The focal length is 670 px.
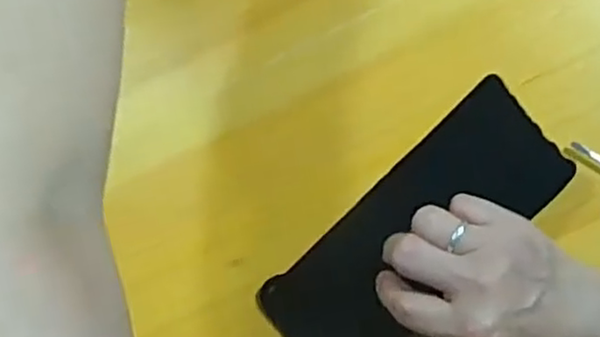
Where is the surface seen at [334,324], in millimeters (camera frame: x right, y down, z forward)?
(20, 92, 389)

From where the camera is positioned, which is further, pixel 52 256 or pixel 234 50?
pixel 234 50

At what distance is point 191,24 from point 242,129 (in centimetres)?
6.9

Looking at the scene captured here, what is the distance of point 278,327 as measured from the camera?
0.411 metres

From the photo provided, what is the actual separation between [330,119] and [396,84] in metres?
0.046

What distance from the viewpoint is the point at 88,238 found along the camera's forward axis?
0.978 feet

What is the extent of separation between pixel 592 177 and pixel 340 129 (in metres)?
0.158

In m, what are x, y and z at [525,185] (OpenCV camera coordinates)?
(0.136, 0.009, 0.391)

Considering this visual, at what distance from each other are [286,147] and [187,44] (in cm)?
8.5

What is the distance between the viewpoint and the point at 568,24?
1.336ft

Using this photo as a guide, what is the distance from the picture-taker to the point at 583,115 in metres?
0.402

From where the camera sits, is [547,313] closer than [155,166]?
Yes

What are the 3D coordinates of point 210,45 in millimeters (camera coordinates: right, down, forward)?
(-52, -73, 429)

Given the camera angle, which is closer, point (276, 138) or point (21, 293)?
point (21, 293)

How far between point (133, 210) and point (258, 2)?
14.8cm

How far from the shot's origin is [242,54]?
0.428 meters

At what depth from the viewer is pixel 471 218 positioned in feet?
1.159

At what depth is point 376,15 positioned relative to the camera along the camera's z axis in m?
0.428

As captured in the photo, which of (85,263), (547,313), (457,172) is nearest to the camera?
(85,263)

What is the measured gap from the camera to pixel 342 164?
1.352ft

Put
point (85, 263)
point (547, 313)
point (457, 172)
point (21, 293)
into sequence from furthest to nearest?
point (457, 172)
point (547, 313)
point (85, 263)
point (21, 293)

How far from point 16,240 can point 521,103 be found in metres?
0.284

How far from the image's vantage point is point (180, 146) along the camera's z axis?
1.380ft
